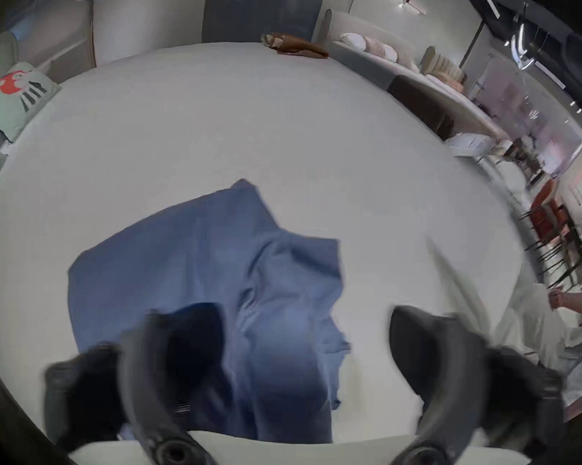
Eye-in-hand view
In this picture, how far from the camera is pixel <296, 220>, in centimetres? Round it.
Depth: 22cm.
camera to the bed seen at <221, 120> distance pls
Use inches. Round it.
12in or so.
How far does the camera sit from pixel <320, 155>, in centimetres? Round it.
It's about 29cm away.
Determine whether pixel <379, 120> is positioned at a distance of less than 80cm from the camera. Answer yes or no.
yes
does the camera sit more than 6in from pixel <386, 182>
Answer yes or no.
yes
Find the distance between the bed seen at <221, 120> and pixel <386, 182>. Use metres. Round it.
Looks like 0.30m.
